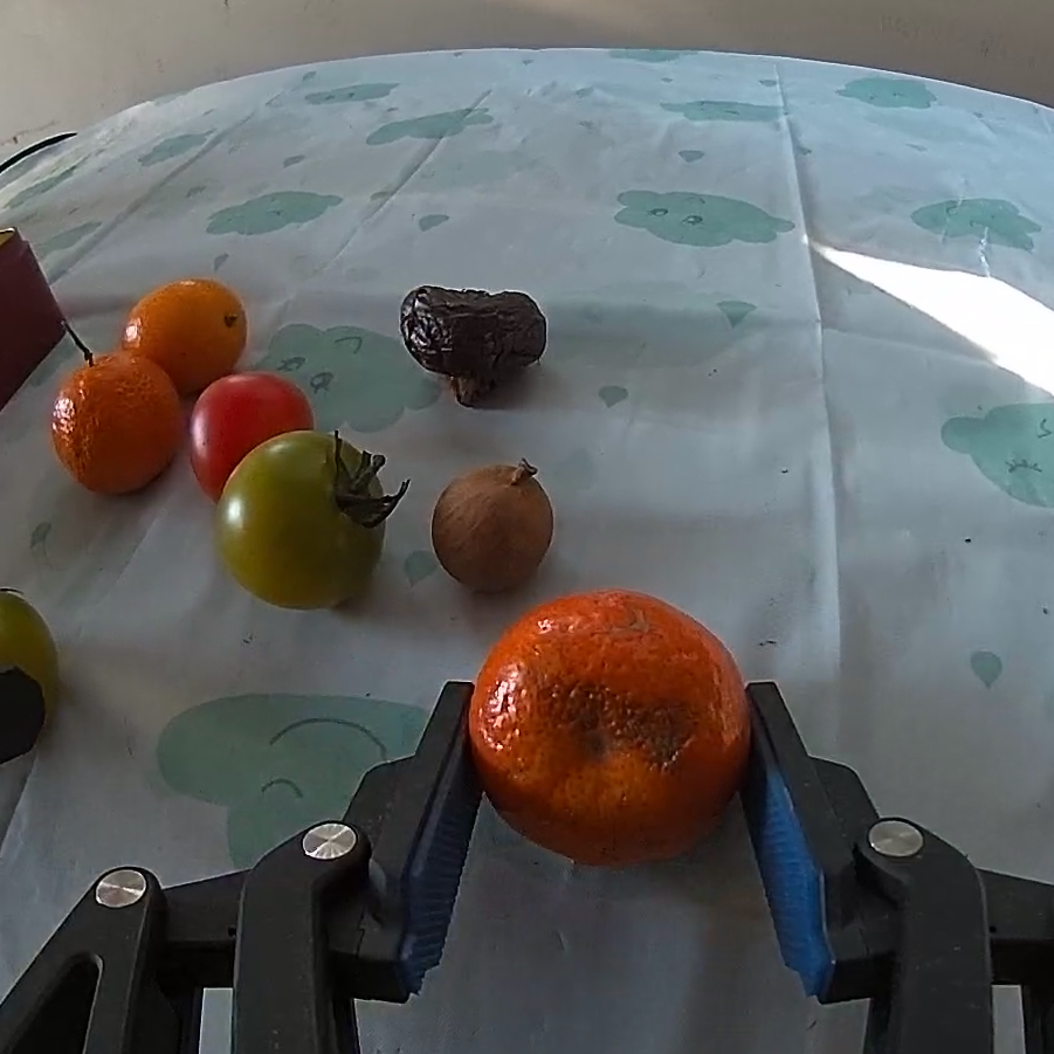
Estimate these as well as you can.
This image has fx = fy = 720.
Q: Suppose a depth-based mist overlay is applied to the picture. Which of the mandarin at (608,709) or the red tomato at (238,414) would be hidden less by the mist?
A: The mandarin.
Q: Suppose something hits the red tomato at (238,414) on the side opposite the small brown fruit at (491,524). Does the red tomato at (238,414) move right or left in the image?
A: Right.
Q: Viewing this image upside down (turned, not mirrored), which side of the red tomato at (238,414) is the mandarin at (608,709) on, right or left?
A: Left.
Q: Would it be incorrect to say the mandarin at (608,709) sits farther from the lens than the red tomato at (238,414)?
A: Yes.
